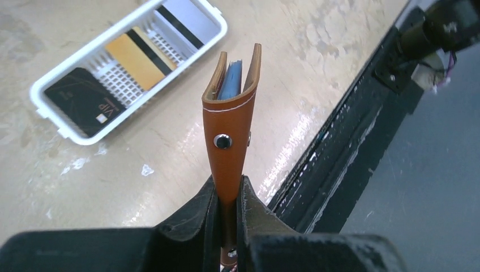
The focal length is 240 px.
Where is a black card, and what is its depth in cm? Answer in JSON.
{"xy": [78, 94], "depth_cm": 31.7}
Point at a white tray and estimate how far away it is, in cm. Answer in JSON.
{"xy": [92, 59], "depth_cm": 33.9}
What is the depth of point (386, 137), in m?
0.447
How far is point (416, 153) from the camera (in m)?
0.457
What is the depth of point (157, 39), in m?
0.381
